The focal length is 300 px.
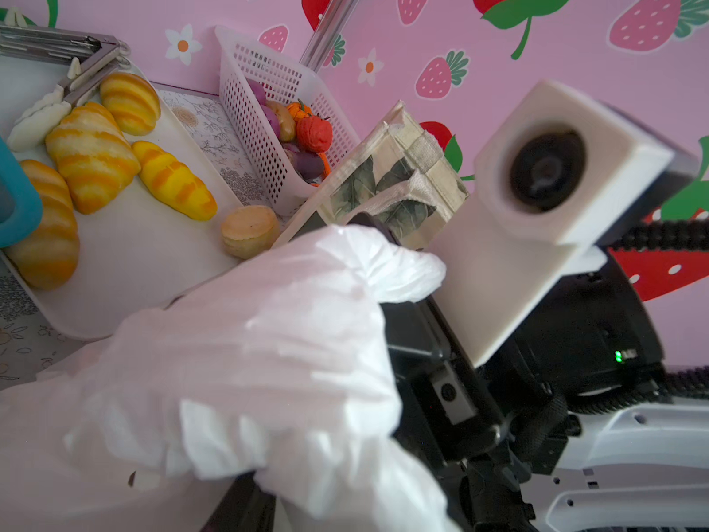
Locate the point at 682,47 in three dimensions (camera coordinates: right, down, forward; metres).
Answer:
(0.419, -0.260, 0.420)

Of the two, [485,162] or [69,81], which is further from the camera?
[69,81]

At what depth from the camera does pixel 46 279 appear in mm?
249

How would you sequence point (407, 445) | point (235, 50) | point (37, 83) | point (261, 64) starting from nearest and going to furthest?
point (407, 445), point (37, 83), point (235, 50), point (261, 64)

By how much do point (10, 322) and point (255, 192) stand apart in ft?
1.132

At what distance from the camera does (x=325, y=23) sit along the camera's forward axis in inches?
25.52

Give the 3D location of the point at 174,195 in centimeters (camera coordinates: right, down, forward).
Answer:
(-23.2, -8.4, 37.2)

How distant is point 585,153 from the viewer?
7.6 cm

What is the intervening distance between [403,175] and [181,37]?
19.18 inches

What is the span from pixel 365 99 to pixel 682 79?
48.1 cm

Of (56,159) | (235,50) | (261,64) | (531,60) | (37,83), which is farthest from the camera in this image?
(261,64)

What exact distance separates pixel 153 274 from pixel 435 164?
37.1 cm

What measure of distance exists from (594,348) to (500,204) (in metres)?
0.102

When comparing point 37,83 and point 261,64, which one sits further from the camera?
point 261,64

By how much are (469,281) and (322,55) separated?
28.74 inches

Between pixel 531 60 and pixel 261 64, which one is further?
pixel 261 64

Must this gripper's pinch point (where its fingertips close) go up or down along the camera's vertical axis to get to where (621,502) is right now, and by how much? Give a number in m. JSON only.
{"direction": "down", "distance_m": 0.145}

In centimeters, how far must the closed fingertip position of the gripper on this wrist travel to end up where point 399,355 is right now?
3.5

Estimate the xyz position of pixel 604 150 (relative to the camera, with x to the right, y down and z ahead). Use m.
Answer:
(0.056, -0.024, 0.072)

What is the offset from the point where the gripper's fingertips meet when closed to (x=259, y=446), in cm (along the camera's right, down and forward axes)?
(-1.0, -2.6, -4.3)

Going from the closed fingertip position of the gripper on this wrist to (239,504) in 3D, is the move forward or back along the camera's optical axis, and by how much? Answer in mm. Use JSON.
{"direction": "back", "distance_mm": 32}

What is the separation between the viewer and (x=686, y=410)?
184mm

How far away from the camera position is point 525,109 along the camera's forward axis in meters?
0.085

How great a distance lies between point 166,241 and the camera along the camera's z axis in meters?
0.358

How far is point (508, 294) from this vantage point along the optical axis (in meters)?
0.105

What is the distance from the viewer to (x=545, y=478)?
30.0 cm

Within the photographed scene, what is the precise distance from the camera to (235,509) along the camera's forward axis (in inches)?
2.33
